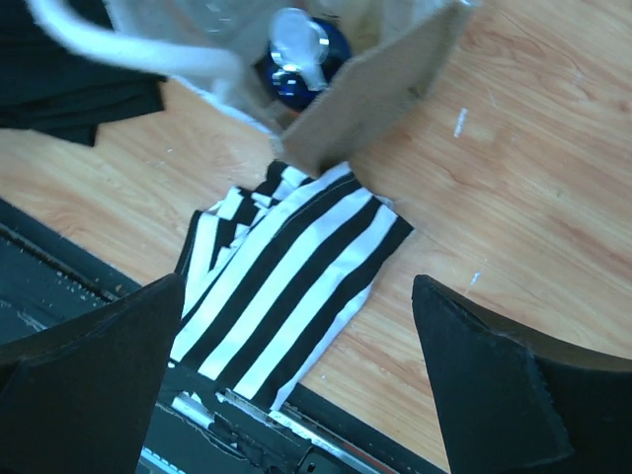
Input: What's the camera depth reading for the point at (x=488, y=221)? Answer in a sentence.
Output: It's 34.9cm away.
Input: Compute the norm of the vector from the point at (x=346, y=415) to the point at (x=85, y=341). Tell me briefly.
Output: Best guess: 34.8cm.
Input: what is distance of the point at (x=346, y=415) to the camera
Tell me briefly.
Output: Depth: 38.5cm.
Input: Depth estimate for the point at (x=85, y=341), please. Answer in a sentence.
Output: The depth is 8.6cm.
